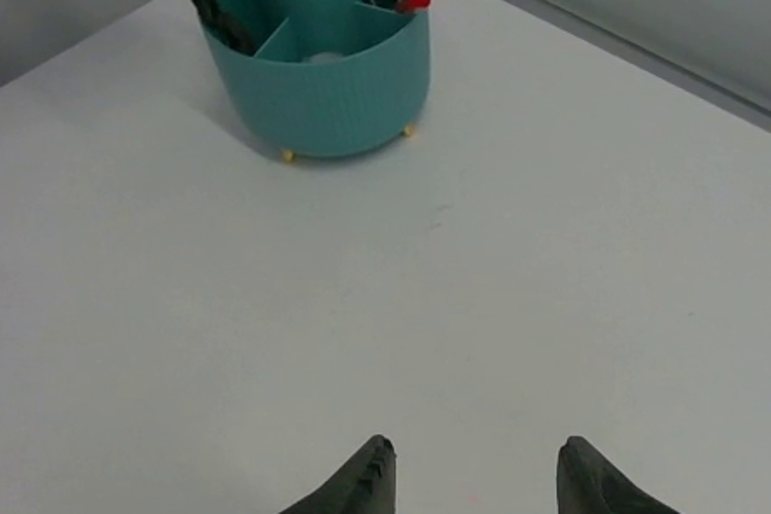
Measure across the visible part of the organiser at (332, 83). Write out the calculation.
True size ≈ 12.0 cm
Edge pixels: (224, 81), (396, 12)
Size in the image = √((396 - 224)² + (81 - 12)²) = 185 px
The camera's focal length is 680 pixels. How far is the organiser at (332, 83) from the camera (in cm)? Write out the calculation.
Depth = focal length · true size / size in the image = 680 · 12.0 / 185 = 44.1 cm
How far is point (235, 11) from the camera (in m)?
0.449
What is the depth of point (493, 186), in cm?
48.3
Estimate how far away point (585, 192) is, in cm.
48.2
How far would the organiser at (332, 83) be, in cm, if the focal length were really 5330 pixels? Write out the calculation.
Depth = focal length · true size / size in the image = 5330 · 12.0 / 185 = 345.7 cm
